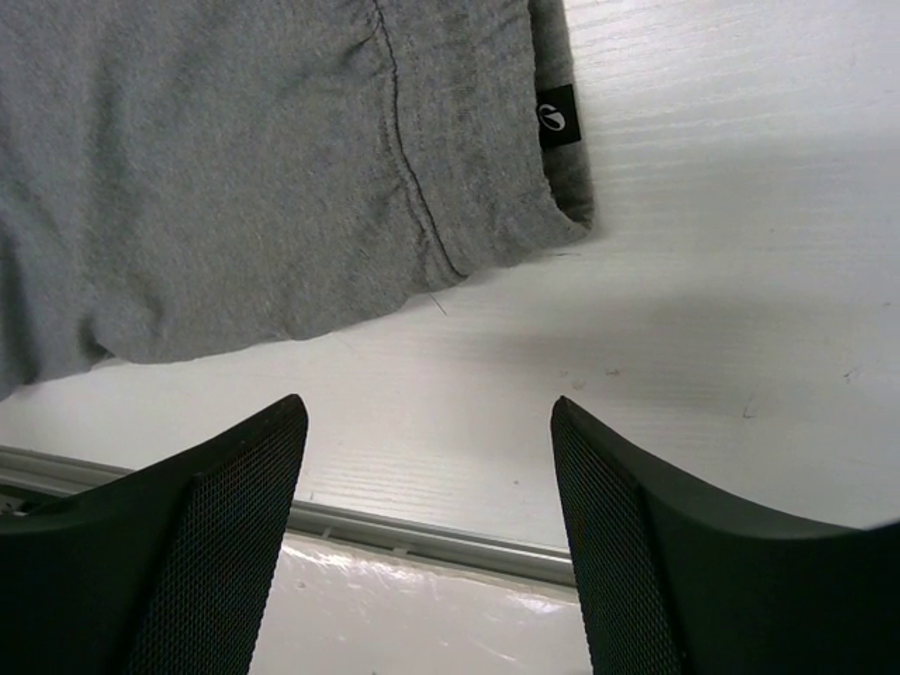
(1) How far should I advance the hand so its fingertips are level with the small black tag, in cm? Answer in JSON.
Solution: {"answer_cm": 8.6}
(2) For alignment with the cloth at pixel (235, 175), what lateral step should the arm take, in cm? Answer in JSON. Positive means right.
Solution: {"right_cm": -8.3}
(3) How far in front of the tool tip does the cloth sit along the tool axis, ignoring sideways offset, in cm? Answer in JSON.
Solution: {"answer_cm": 11.6}
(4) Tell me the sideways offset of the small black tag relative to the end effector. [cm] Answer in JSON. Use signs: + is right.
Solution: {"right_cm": 4.0}
